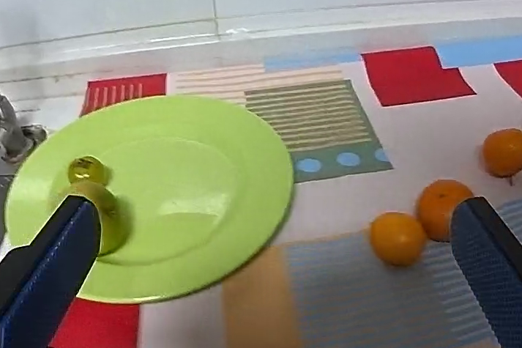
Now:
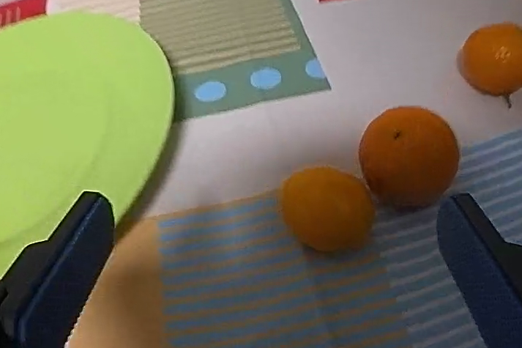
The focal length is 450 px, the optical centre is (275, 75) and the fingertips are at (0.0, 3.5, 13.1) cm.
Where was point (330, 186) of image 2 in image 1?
[400, 223]
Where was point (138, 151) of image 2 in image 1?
[270, 201]
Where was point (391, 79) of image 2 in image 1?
[434, 164]
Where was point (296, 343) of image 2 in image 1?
[381, 318]
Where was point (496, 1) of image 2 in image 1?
[508, 110]
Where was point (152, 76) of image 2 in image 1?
[273, 152]
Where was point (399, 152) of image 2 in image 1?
[442, 206]
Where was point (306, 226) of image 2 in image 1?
[385, 248]
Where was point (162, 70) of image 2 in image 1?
[281, 148]
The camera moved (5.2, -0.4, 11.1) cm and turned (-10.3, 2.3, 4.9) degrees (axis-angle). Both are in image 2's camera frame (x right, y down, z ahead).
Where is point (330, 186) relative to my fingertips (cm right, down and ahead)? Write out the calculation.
In image 1: (400, 223)
Lens distortion: too large to triangulate
Depth by eye ≈ 15.9 cm
Right of the camera = (x - centre x) · depth / focal length = (330 - 275) · 15.9 / 450 = 1.9 cm
Down from the camera = (y - centre y) · depth / focal length = (186 - 75) · 15.9 / 450 = 3.9 cm
From the fingertips = (right, down, depth) - fingertips = (1.9, 3.9, 15.9) - (0.0, 3.5, 13.1) = (1.9, 0.4, 2.8) cm
Would closing now pinch that exact spot? no
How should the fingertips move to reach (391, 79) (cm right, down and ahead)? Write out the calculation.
In image 1: (434, 164)
Lens distortion: too large to triangulate
Depth by eye ≈ 24.0 cm
Right of the camera = (x - centre x) · depth / focal length = (391 - 275) · 24.0 / 450 = 6.2 cm
Down from the camera = (y - centre y) · depth / focal length = (79 - 75) · 24.0 / 450 = 0.2 cm
From the fingertips = (right, down, depth) - fingertips = (6.2, 0.2, 24.0) - (0.0, 3.5, 13.1) = (6.2, -3.3, 10.9) cm
Would closing now pinch that exact spot? no
